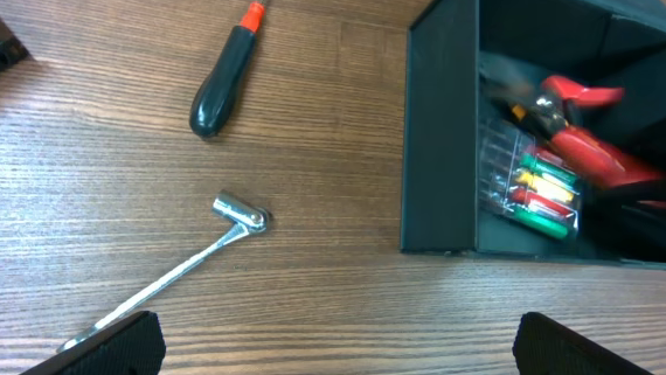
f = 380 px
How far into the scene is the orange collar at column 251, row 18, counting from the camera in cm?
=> 25 cm
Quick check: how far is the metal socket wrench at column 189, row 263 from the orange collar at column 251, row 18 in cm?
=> 16 cm
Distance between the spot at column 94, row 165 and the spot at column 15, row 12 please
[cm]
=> 10 cm
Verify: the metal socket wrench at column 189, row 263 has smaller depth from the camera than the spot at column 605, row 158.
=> yes
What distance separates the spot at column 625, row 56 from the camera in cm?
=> 31 cm
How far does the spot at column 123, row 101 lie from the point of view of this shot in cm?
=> 23 cm
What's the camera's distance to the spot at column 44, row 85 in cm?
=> 22 cm
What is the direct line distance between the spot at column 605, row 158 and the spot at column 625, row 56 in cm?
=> 12 cm
